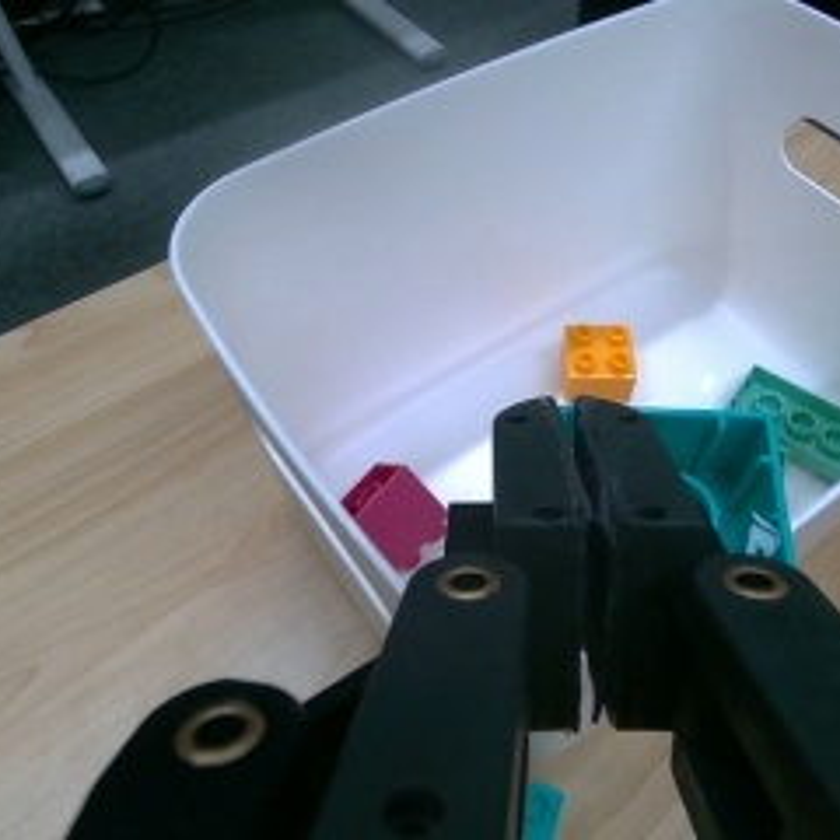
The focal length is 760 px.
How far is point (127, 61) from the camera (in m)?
1.655
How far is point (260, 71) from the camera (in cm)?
164.6
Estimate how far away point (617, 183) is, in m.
0.350
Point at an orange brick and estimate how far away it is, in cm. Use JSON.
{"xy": [600, 365], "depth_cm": 34.7}
